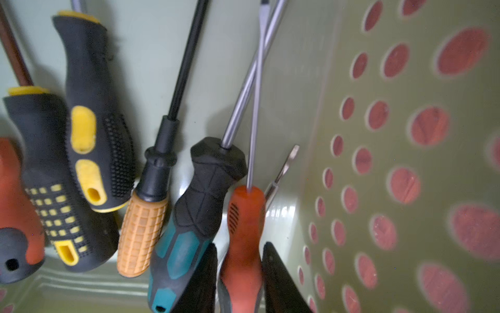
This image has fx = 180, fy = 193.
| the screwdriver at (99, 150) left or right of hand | left |
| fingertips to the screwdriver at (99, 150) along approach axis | 13mm |
